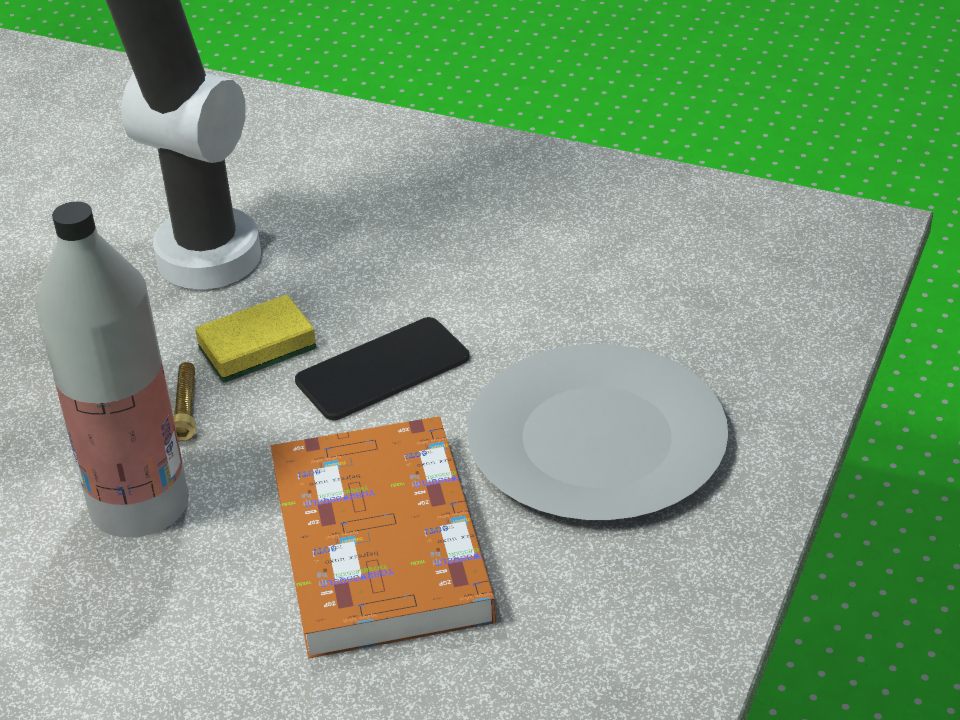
real distance the bolt at (185, 402) to the phone at (381, 368): 0.2 m
the bolt at (185, 402) camera depth: 1.6 m
range delta point (0, 243) minus the bottle at (110, 380): 0.5 m
the phone at (381, 368) camera range: 1.6 m
viewer distance to the sponge at (255, 338): 1.6 m
point (369, 490) camera distance: 1.5 m
closest to lens, point (104, 366) or point (221, 154): point (104, 366)
point (372, 478) depth: 1.5 m
